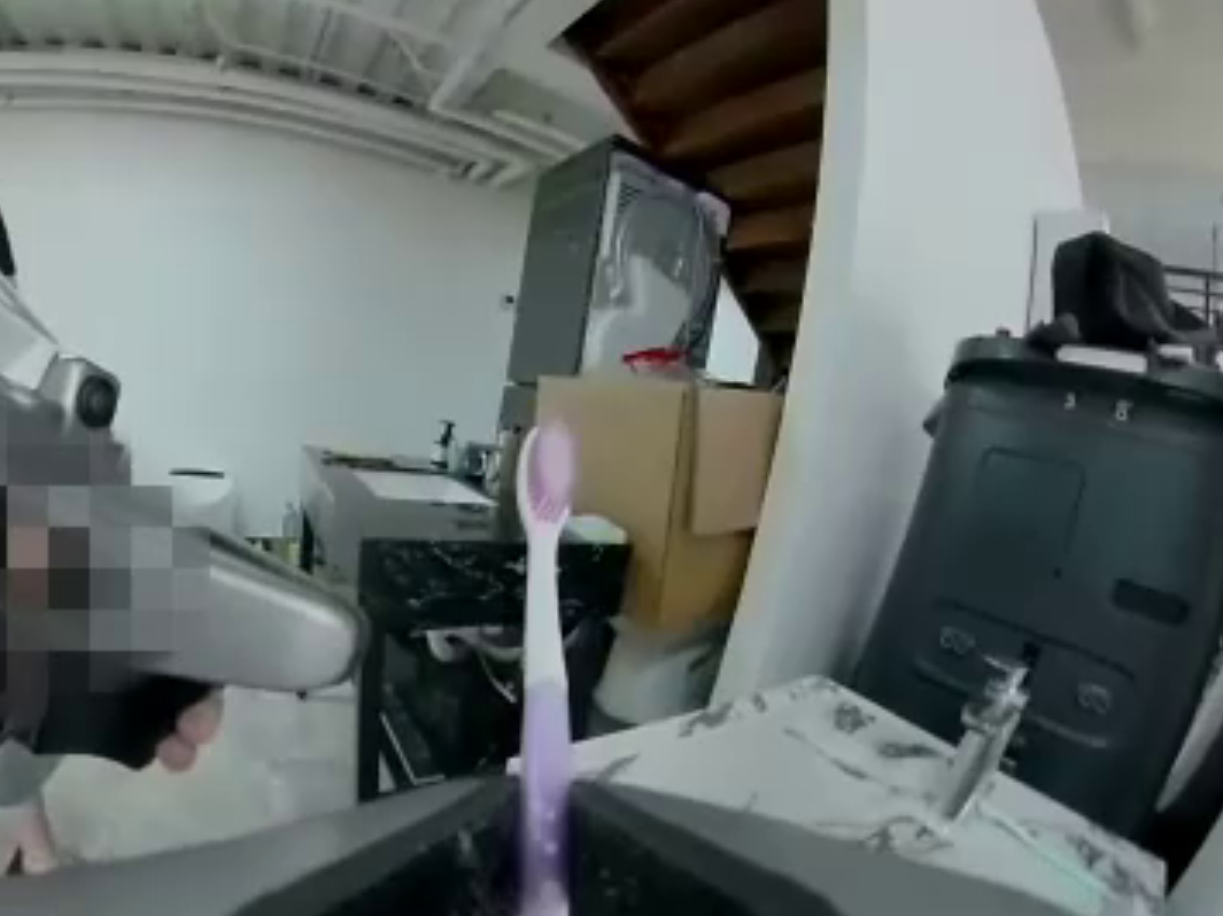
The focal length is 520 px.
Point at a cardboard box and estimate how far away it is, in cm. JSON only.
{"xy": [670, 459], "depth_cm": 89.6}
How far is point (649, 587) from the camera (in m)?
0.97
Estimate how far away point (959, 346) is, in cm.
69.7
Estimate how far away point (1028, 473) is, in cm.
62.5
